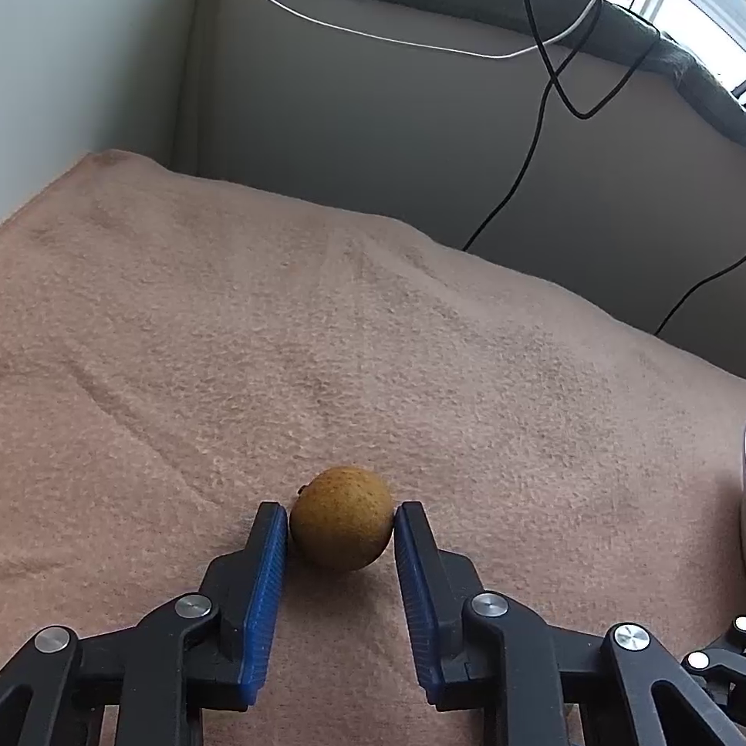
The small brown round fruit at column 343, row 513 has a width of 2.6 cm.
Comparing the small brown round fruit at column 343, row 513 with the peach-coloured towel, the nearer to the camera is the small brown round fruit.
